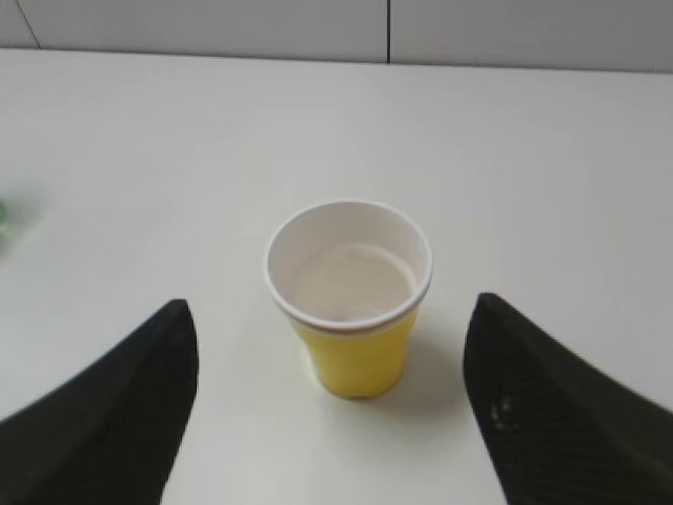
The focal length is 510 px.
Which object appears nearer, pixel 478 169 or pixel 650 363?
pixel 650 363

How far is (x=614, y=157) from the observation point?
35.7 cm

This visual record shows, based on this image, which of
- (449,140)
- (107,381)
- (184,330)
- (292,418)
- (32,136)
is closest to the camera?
(107,381)

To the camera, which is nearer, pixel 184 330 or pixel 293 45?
pixel 184 330

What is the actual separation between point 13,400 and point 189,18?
1.178ft

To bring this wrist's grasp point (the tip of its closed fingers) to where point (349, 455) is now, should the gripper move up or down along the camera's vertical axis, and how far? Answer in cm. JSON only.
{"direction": "down", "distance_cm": 7.4}

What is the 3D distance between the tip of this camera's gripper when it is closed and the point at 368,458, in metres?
0.135

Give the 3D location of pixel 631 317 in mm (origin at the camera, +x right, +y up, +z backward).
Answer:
(152, -44, -270)

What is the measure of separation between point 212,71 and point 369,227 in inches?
12.64

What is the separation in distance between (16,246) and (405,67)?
338 millimetres

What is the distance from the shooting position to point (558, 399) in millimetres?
81

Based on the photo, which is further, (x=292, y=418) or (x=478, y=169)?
(x=478, y=169)

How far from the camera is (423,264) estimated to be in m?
0.213

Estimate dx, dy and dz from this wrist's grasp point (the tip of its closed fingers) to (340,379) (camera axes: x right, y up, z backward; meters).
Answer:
(0.002, -0.040, -0.112)

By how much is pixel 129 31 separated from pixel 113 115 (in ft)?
0.365

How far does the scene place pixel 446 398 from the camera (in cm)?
24.8

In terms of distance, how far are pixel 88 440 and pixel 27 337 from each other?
0.884ft

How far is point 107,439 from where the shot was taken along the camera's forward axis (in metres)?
0.074

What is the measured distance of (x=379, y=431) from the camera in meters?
0.240

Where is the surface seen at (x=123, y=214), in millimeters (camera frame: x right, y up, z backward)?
(-149, 13, -360)

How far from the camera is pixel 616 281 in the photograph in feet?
0.939

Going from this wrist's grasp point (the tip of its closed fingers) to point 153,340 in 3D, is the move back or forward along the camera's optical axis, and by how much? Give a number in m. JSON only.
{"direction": "back", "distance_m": 0.025}

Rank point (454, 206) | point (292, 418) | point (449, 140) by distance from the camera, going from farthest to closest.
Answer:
point (449, 140)
point (454, 206)
point (292, 418)

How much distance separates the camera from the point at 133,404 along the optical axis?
3.31 inches

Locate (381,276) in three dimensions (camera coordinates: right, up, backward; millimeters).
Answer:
(20, -21, -249)

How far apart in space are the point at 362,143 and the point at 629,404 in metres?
0.329

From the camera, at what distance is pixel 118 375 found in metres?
0.085
